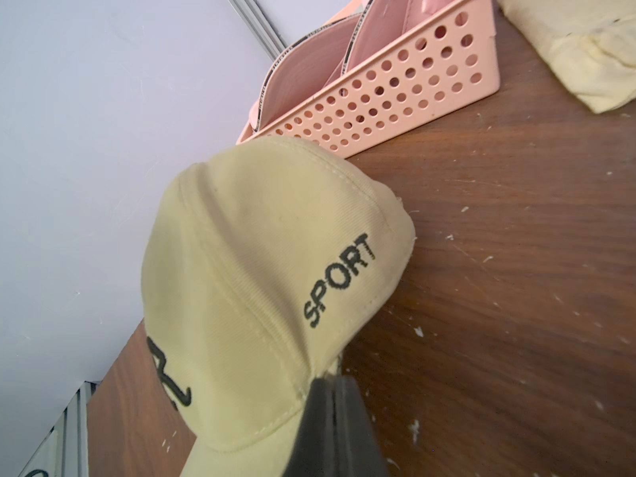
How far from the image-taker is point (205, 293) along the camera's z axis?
120 millimetres

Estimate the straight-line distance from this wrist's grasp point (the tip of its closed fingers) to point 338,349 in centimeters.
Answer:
1.5

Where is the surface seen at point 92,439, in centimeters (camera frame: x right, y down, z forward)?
(-29.1, 24.0, 34.5)

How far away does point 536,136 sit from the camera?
0.635ft

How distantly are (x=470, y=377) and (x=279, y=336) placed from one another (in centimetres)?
11.1

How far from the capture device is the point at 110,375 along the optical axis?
1.324ft

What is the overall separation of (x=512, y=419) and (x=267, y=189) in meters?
0.158

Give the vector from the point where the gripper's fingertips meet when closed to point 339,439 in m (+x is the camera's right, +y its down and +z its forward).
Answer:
(0.004, -0.004, -0.028)

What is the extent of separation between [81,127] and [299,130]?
36.5cm

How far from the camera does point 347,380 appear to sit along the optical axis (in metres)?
0.090

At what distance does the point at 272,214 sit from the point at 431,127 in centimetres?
21.3

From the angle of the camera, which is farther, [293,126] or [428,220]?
[293,126]

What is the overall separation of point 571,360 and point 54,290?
620mm

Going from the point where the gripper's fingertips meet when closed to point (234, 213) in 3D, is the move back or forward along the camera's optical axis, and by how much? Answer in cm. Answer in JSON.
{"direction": "forward", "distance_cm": 4.2}

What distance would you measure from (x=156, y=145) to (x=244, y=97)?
0.710ft

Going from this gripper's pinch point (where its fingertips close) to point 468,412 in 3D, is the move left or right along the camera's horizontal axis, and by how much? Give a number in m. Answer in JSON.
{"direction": "right", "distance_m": 0.075}

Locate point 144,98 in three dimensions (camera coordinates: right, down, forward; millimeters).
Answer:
(-303, -228, 469)

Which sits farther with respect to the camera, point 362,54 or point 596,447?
point 362,54

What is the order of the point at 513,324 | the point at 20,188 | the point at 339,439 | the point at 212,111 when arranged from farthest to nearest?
the point at 212,111, the point at 20,188, the point at 513,324, the point at 339,439

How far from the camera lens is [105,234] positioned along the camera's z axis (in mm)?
458

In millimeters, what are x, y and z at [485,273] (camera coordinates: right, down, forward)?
(105, 20, 166)

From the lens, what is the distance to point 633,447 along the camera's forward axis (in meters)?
0.101

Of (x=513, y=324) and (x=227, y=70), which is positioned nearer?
(x=513, y=324)

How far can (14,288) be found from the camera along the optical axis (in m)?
0.400

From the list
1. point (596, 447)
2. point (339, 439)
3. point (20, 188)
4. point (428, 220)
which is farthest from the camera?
point (20, 188)

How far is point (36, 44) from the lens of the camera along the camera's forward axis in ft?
1.226

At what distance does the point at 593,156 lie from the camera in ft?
0.538
